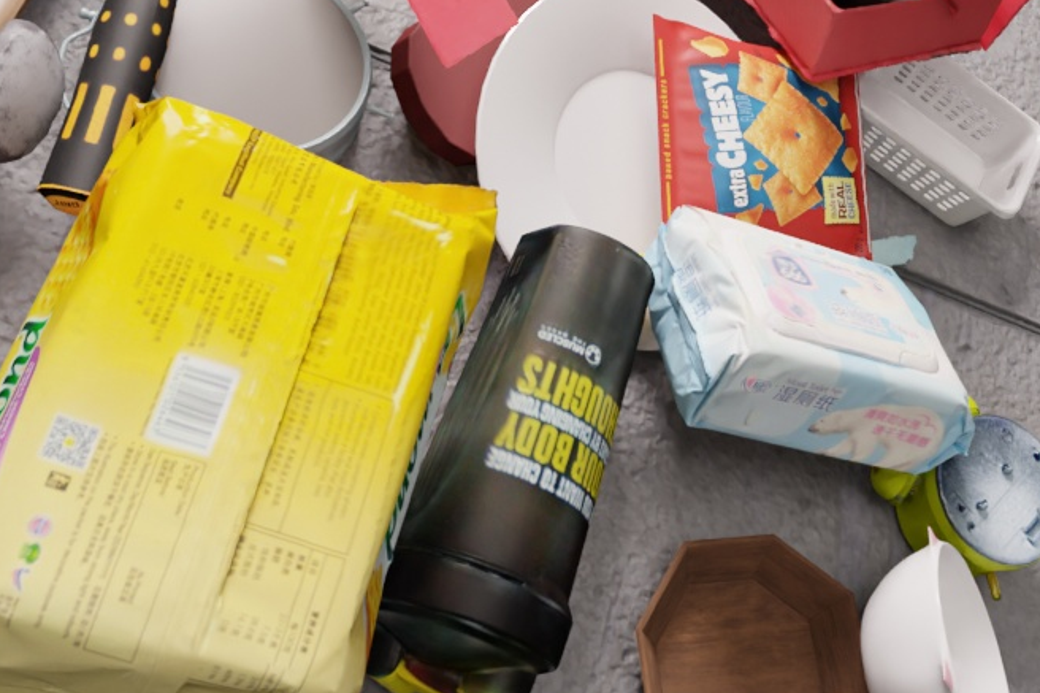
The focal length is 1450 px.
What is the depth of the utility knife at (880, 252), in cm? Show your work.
Edge pixels: (648, 261), (916, 248)
Physical size across the view ~ 15.2 cm
Apparent size = sqrt((916 - 648)**2 + (261 - 248)**2) = 268 px
Depth = focal length * physical size / apparent size = 1450 * 15.2 / 268 = 82.2 cm
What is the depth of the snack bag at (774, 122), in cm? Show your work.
Edge pixels: (656, 16), (869, 257)
Physical size across the view ~ 18.2 cm
Apparent size = sqrt((869 - 656)**2 + (257 - 16)**2) = 322 px
Depth = focal length * physical size / apparent size = 1450 * 18.2 / 322 = 82.0 cm
